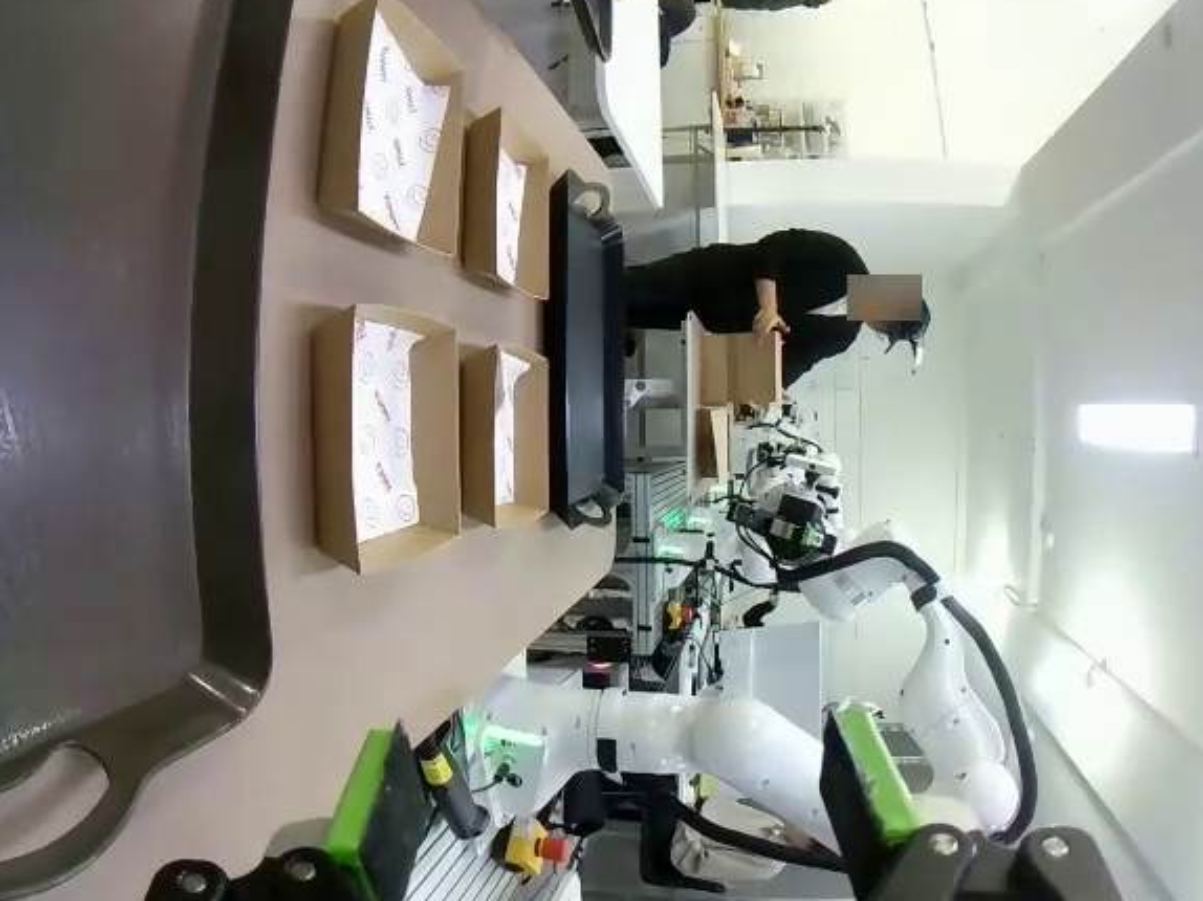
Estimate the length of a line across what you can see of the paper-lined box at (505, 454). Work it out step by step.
Physical span ≈ 15.7 cm
Edges: (505, 346), (505, 526)
Span in the image = 526 − 346 = 180 px
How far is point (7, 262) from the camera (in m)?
0.188
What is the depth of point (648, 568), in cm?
256.9
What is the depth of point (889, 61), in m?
4.041
